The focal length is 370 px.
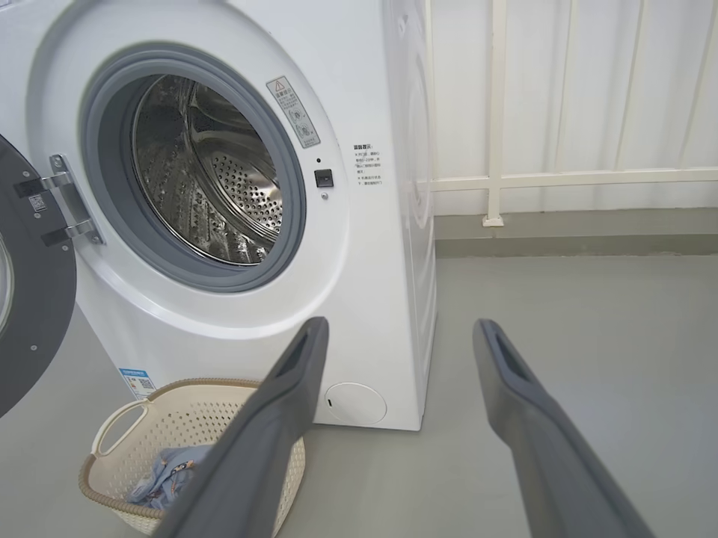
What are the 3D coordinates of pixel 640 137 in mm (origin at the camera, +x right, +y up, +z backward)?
(851, 399, -1041)

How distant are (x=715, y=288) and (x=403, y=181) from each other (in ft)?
3.193

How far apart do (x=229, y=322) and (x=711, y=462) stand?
2.540 ft

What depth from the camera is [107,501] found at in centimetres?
47.3

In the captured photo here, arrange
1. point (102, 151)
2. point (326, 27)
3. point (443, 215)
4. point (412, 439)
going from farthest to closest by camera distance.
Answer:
point (443, 215), point (412, 439), point (102, 151), point (326, 27)

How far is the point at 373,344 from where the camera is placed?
0.544m

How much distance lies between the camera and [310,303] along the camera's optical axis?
554 millimetres

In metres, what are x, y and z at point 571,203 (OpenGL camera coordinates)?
(0.718, 0.222, -1.202)

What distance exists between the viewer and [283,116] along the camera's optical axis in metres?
0.436

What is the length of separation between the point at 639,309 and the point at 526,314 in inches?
10.63

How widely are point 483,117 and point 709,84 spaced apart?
2.098 ft

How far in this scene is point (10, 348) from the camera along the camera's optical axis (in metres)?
0.498

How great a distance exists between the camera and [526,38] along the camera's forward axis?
98.6 cm

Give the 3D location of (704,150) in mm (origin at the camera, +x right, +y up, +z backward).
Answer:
(1044, 360, -1010)

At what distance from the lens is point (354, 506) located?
1.788ft

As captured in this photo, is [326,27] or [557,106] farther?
[557,106]

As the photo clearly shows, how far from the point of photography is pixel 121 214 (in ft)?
1.848

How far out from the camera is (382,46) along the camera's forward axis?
1.194ft

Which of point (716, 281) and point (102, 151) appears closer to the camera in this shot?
point (102, 151)

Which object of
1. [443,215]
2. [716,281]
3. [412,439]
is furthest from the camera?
[443,215]

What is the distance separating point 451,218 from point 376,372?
0.842 metres

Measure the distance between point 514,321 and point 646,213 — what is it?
70.4 cm

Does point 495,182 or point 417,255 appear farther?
point 495,182
